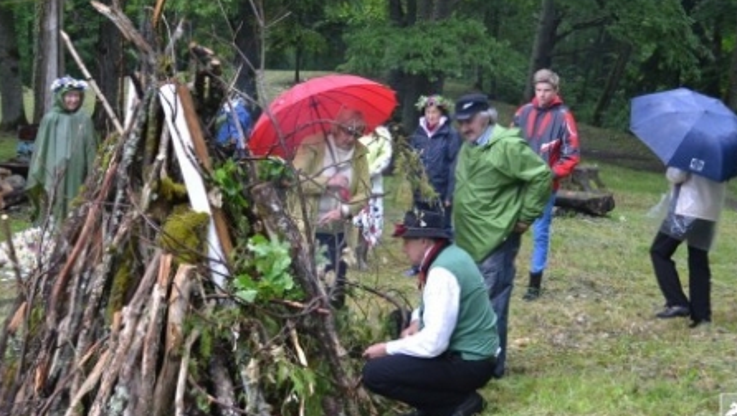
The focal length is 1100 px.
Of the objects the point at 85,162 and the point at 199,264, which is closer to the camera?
the point at 199,264

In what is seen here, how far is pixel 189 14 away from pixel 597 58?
104ft

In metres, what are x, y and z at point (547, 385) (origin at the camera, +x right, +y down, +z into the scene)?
(1.05, 1.05, 6.56)

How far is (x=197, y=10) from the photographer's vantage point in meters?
14.7

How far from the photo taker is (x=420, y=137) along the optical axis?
10184 mm

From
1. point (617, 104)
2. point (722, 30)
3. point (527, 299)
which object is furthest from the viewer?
point (617, 104)

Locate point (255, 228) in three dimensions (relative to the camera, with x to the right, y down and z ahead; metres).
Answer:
(-0.62, 0.11, 6.04)

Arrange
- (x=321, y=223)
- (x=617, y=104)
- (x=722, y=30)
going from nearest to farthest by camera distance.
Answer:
1. (x=321, y=223)
2. (x=722, y=30)
3. (x=617, y=104)

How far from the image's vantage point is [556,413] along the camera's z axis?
18.4 ft

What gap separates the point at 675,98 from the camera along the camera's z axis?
821 centimetres

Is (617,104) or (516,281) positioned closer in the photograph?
(516,281)

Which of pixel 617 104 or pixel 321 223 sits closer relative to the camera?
pixel 321 223

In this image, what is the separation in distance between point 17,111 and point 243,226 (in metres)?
21.0

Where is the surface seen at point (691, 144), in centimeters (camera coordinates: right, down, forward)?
(225, -45, 778)

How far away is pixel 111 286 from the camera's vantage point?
18.8 ft

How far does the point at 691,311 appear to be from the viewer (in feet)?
27.6

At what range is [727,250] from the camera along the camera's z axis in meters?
13.5

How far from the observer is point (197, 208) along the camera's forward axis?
5782 mm

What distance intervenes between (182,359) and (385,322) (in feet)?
5.10

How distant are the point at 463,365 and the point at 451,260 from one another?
1.89 ft

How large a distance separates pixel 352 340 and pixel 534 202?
145cm

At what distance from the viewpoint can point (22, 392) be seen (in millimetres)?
5598

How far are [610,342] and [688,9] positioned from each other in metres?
28.9
